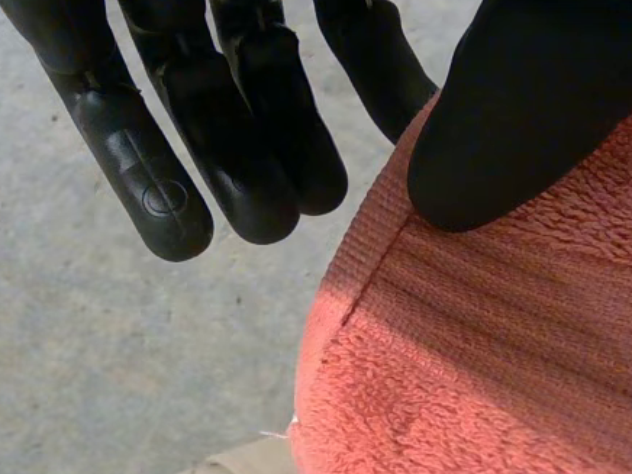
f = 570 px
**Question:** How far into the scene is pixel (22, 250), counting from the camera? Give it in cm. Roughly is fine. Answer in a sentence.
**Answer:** Pixel (22, 250) is at a depth of 49 centimetres.

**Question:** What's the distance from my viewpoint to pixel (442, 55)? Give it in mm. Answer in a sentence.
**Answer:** The estimated depth of pixel (442, 55) from the camera is 596 millimetres.

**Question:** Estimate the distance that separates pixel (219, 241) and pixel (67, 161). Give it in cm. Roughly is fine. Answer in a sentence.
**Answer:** Pixel (219, 241) and pixel (67, 161) sit about 15 centimetres from each other.

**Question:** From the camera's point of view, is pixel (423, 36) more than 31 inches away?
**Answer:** No

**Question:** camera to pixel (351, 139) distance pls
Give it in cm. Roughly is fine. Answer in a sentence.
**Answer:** Along the camera's viewing axis, pixel (351, 139) is 57 centimetres out.

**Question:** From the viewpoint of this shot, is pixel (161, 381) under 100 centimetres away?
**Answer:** Yes

